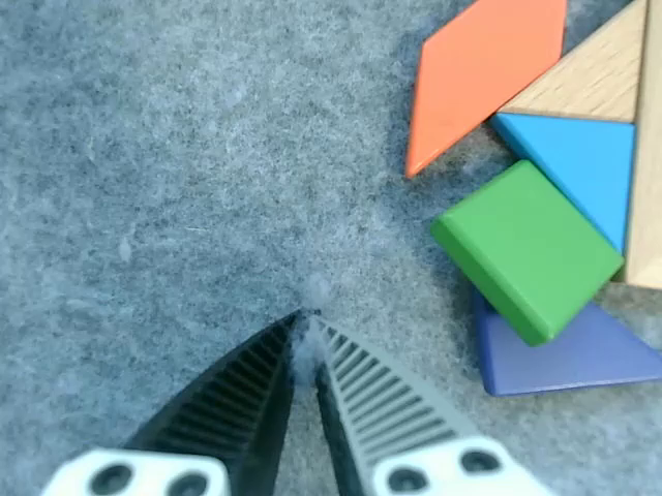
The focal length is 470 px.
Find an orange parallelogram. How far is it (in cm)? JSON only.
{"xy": [486, 72], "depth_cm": 12.1}
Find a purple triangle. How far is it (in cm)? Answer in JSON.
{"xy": [564, 357], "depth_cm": 11.5}
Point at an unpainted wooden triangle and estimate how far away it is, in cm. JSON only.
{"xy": [590, 75], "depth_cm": 12.2}
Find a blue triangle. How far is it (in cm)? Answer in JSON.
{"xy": [579, 159], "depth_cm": 12.0}
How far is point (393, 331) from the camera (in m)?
0.128
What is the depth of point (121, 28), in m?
0.137
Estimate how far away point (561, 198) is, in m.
0.119
